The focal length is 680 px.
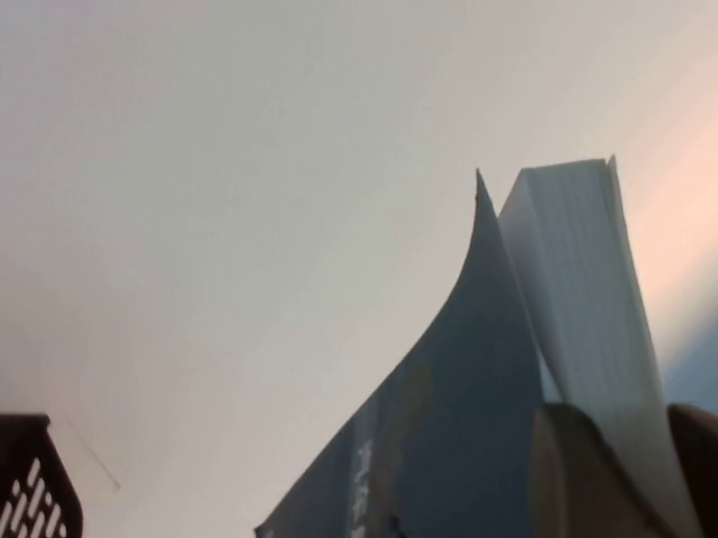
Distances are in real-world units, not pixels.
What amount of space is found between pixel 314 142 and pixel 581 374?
328mm

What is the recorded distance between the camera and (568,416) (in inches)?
4.05

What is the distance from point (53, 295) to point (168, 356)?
8.8 centimetres

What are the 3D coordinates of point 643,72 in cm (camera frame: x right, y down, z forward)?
(19.0, -13.6, 45.1)

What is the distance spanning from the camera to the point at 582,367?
0.106m

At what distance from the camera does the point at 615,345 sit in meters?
0.107

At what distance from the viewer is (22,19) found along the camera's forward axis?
33.5 cm

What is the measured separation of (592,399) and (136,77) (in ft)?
1.075

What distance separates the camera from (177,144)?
1.276ft

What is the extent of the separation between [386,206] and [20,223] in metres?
0.220

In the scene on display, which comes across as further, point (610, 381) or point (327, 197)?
point (327, 197)

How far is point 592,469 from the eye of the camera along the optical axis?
8.7 cm

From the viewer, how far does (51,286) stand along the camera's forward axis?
41.0 centimetres

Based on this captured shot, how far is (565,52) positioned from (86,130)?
0.289 m

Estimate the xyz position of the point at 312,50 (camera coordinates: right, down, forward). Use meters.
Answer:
(-0.024, -0.128, 0.383)

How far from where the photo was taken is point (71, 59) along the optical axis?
0.350 m

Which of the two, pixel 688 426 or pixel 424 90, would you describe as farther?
pixel 424 90

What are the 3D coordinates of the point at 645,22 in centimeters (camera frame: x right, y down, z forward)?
(18.3, -16.1, 43.0)

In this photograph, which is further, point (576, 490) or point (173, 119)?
point (173, 119)

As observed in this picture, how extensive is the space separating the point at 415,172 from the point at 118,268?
19.8 centimetres

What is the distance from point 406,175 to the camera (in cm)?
44.3
